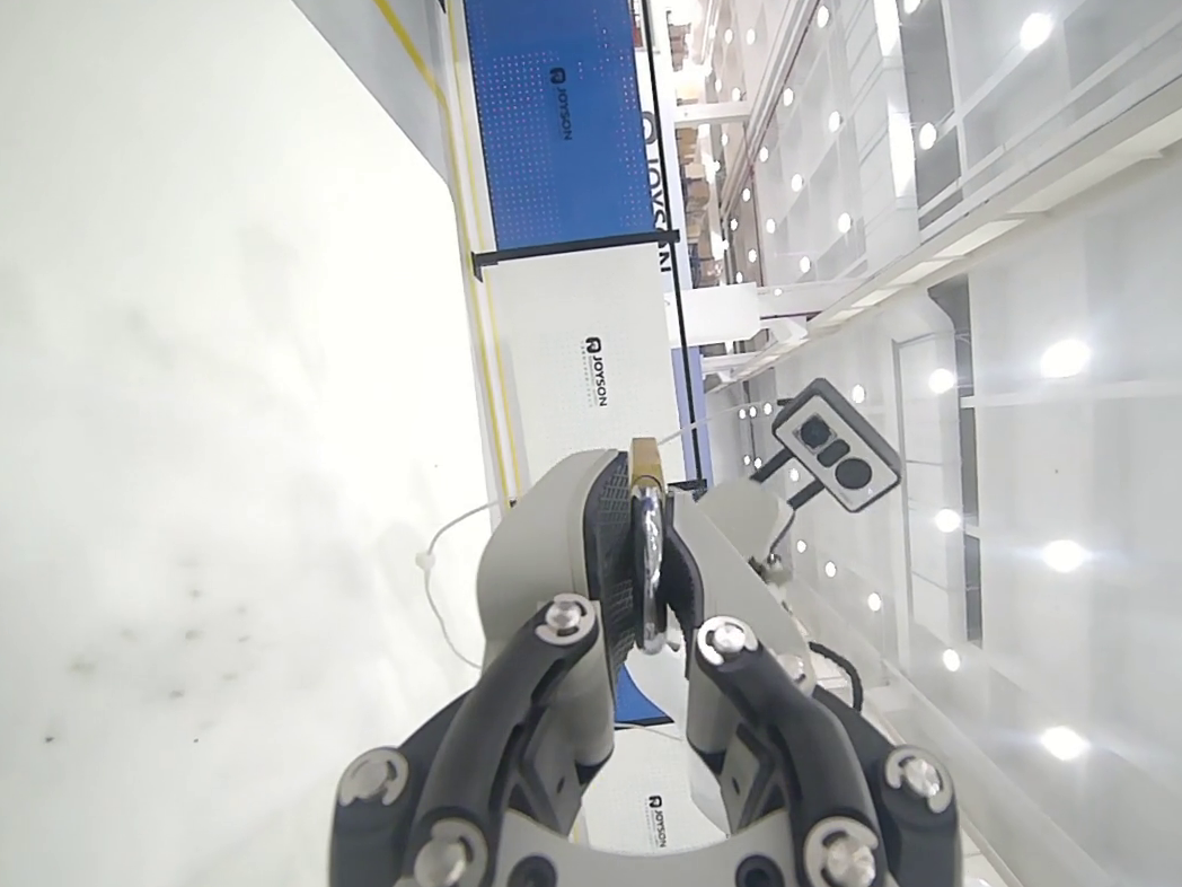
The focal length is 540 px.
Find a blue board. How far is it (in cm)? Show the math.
Location: (552, 38)
Edges: (478, 116), (637, 97)
Size in the image = sqrt((637 - 478)^2 + (116 - 97)^2) = 160 px
Real size: about 81.7 cm
Distance from the camera = focal length * real size / size in the image = 540 * 81.7 / 160 = 275.7 cm
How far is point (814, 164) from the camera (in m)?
7.236
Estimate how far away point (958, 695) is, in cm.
655.9
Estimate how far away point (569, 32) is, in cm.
258.6
